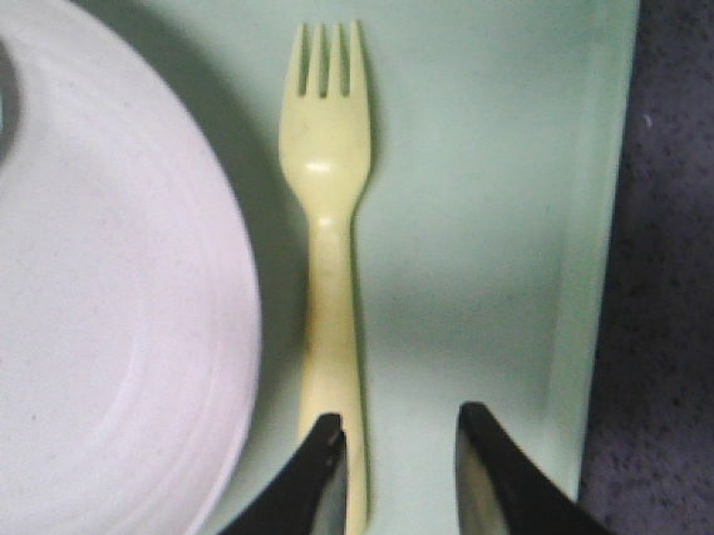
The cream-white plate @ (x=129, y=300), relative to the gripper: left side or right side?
left
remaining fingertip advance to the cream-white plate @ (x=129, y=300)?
7.2 centimetres
